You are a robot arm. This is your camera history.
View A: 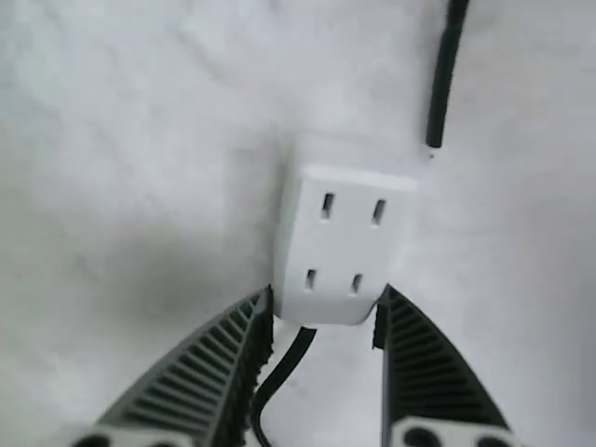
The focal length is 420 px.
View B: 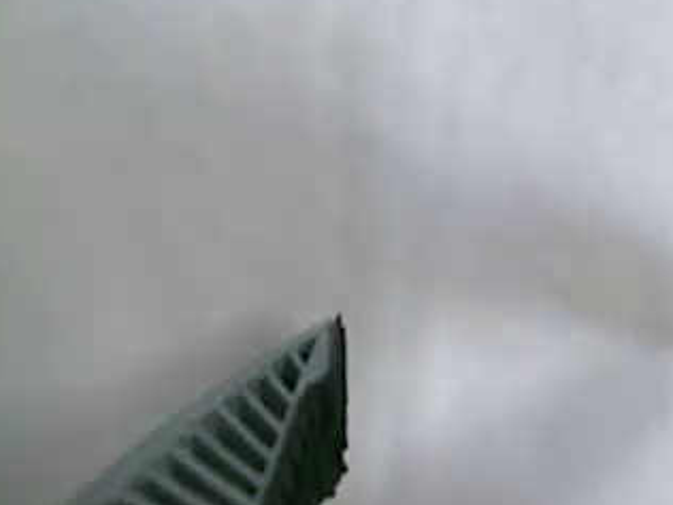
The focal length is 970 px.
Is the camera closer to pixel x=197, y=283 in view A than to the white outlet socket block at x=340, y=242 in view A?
no

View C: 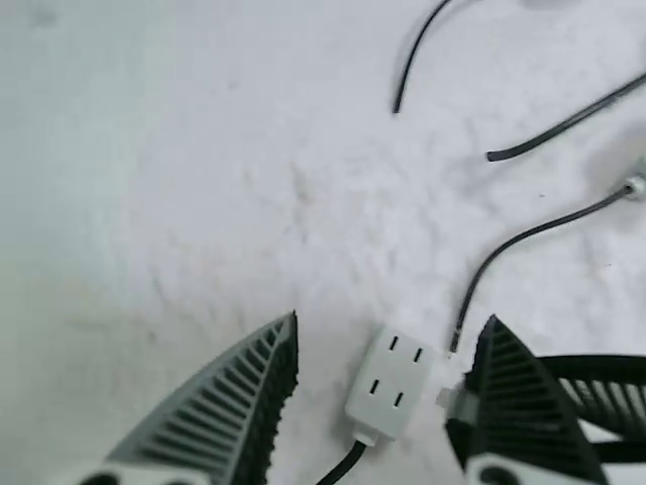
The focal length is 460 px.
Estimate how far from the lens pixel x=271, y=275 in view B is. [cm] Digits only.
12.8

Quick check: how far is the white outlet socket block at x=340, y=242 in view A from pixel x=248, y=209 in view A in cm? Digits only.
2.6

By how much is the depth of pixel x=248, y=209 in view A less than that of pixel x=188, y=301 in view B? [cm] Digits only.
2.1

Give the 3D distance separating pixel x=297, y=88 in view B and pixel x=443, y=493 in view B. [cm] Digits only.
6.0

